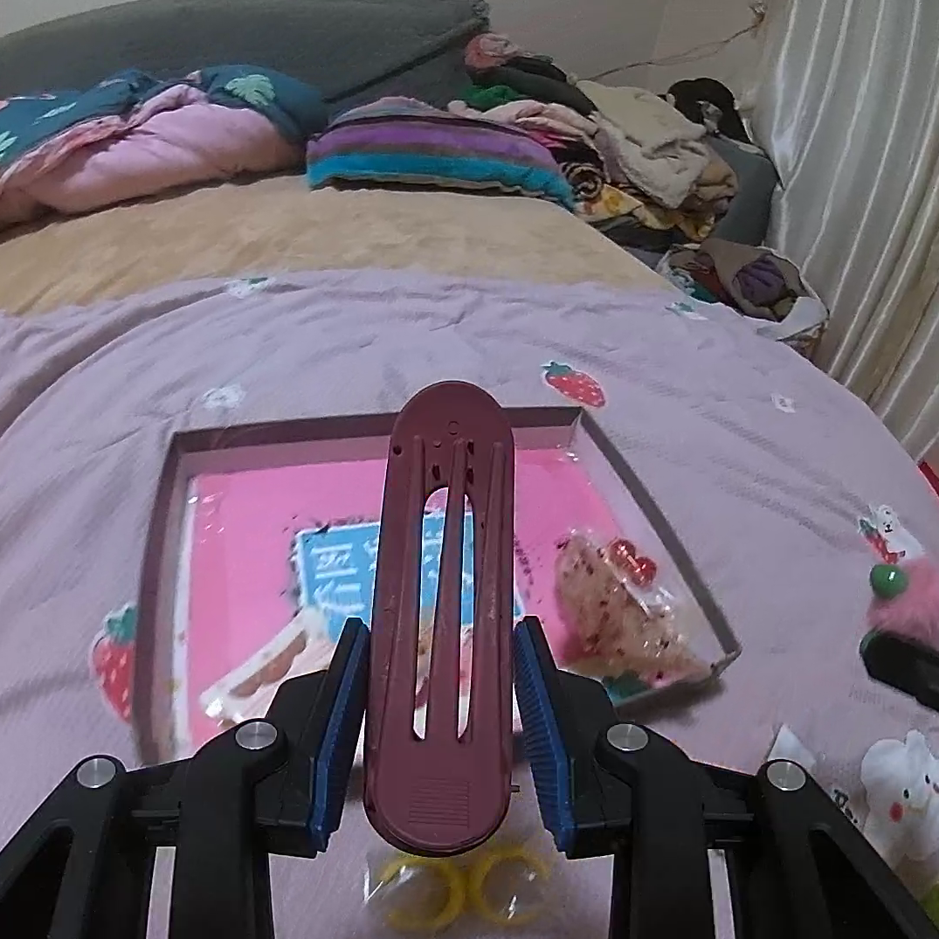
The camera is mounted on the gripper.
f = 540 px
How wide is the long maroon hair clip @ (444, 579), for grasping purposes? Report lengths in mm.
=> Maybe 31 mm.
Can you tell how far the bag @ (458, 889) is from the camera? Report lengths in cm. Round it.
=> It's about 19 cm away.
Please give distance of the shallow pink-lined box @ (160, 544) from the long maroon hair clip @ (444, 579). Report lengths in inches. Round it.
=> It's about 9 in.
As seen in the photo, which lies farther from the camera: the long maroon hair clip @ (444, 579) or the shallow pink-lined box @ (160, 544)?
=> My answer is the shallow pink-lined box.
